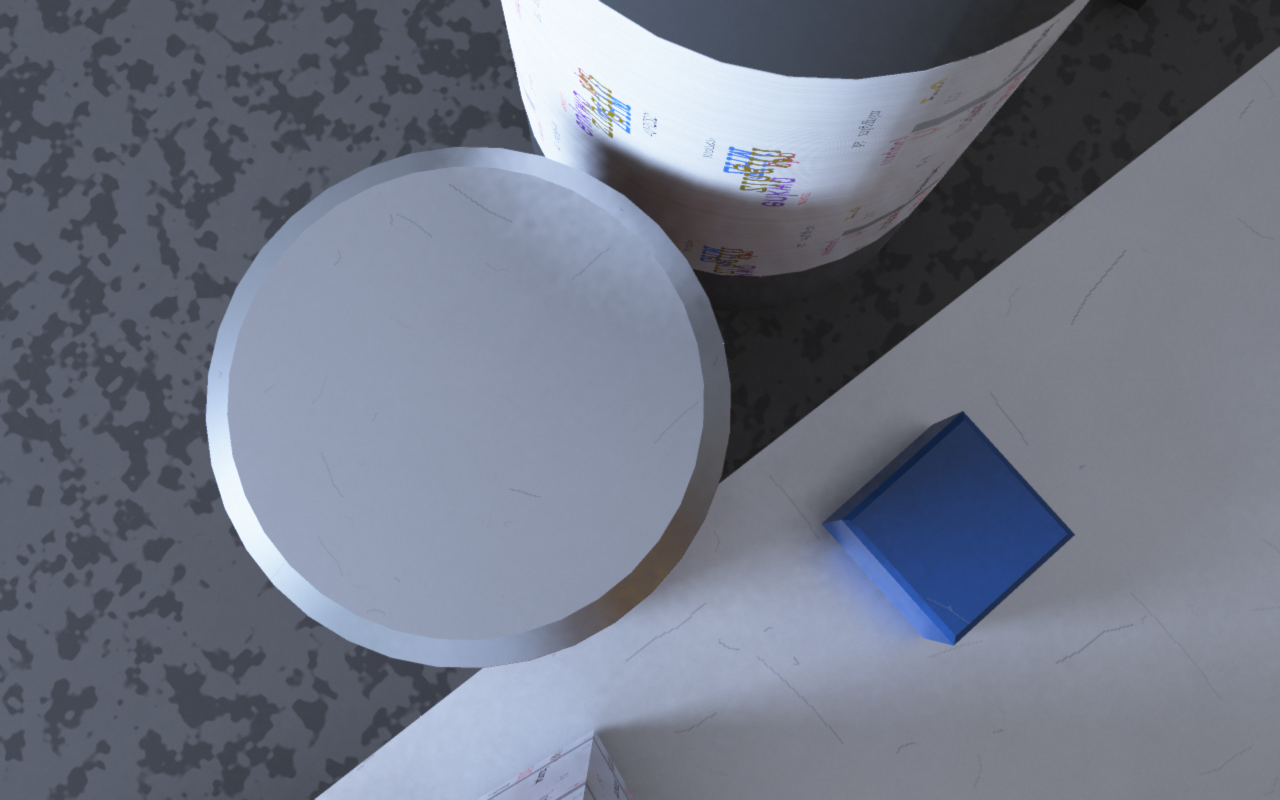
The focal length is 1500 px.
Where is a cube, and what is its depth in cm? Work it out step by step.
Location: (948, 529)
Opposite edges: (881, 590), (1015, 469)
Apparent size = sqrt((1015 - 881)**2 + (590 - 469)**2) = 181 px
Physical size ~ 3.7 cm
Depth = focal length * physical size / apparent size = 1500 * 3.7 / 181 = 30.7 cm
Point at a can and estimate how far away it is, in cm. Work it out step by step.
Location: (468, 407)
Opposite edges: (207, 398), (729, 416)
Apparent size = sqrt((729 - 207)**2 + (416 - 398)**2) = 522 px
Physical size ~ 7.3 cm
Depth = focal length * physical size / apparent size = 1500 * 7.3 / 522 = 21.0 cm
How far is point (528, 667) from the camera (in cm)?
31.2
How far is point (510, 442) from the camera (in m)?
0.207
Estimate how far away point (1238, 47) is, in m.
0.329
